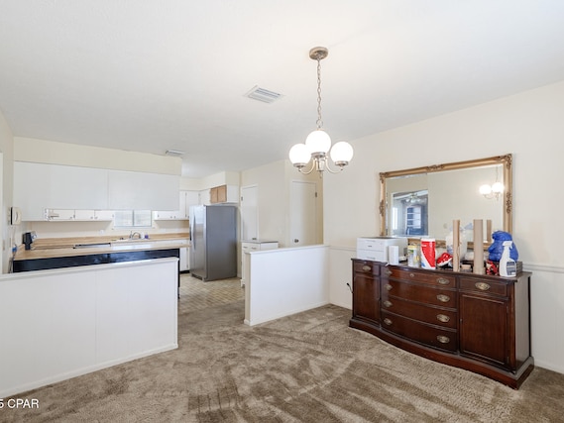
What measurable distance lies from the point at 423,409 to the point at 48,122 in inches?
187

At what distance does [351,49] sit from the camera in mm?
2029

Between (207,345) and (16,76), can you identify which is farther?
(207,345)

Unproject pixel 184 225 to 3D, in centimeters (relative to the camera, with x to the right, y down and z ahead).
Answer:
(-239, 34, 730)

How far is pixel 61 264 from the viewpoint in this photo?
4.30m

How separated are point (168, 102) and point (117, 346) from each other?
7.80ft

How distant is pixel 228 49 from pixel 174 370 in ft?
8.65

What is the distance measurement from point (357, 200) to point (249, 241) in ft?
8.13

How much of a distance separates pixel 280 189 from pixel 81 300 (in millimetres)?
3731

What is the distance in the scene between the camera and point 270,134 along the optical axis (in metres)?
4.01

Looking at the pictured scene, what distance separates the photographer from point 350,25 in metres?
1.78

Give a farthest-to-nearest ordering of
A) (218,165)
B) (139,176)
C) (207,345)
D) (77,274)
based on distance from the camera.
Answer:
(218,165) > (139,176) > (207,345) > (77,274)

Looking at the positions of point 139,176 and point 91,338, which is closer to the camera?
point 91,338

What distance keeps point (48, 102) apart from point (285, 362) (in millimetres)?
3438

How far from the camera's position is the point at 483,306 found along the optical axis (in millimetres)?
2497

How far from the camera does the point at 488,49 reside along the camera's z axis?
2029 mm

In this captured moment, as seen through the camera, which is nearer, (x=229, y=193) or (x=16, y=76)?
(x=16, y=76)

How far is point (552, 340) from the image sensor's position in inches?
101

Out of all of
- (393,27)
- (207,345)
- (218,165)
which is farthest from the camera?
(218,165)

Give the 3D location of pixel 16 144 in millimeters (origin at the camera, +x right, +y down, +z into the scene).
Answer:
(-3762, -954, 4217)

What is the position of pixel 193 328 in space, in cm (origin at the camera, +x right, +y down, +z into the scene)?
(-107, 142, 359)

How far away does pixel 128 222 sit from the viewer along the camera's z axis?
20.7 feet

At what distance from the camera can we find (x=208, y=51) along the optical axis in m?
2.07
